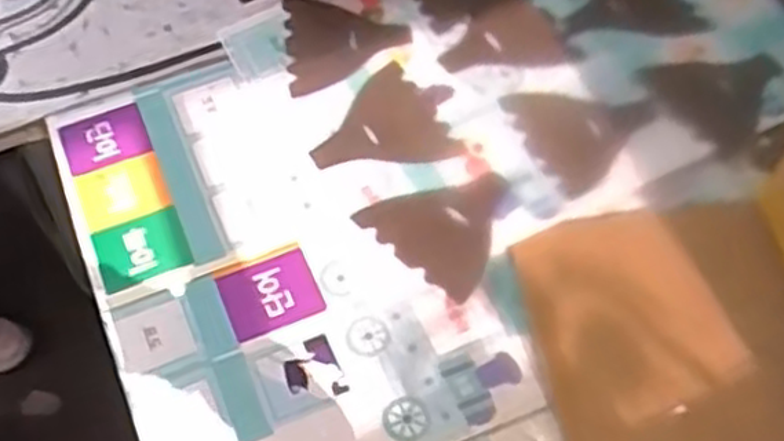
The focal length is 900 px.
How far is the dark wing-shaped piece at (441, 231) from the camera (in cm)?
82.9
